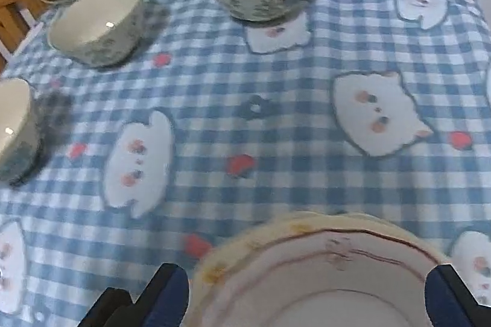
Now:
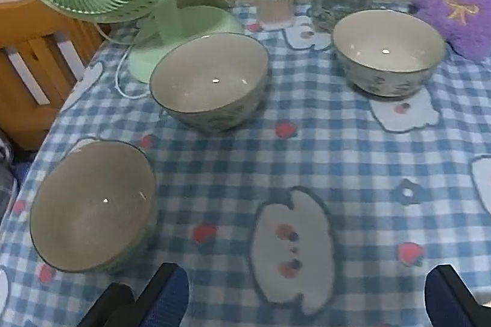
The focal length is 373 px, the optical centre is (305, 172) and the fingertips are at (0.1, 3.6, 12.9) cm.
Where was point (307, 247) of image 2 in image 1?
[150, 159]
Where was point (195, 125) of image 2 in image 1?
[85, 62]
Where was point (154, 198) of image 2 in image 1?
[41, 124]
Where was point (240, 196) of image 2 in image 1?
[111, 118]
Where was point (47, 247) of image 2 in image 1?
out of view
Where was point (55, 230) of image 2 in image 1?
out of view
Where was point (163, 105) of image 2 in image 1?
[53, 46]
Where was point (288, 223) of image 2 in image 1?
[140, 139]
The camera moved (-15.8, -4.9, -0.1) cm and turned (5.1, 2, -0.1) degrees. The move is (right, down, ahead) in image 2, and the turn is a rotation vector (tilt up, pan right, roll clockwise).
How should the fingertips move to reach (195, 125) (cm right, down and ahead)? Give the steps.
In image 1: (85, 62)
Lens distortion: too large to triangulate
Depth ≈ 34.9 cm
Right of the camera ≈ -10.7 cm
Down from the camera ≈ -4.5 cm
Offset = (right, down, depth) - fingertips = (-10.7, -4.5, 34.9) - (0.1, 3.6, 12.9) = (-10.8, -8.1, 22.0) cm
Between the fingers? no
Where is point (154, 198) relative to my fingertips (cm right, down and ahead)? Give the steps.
In image 1: (41, 124)
Lens distortion: too large to triangulate
Depth ≈ 27.4 cm
Right of the camera ≈ -11.8 cm
Down from the camera ≈ 2.1 cm
Offset = (right, down, depth) - fingertips = (-11.8, 2.1, 27.4) - (0.1, 3.6, 12.9) = (-11.9, -1.5, 14.5) cm
Between the fingers? no
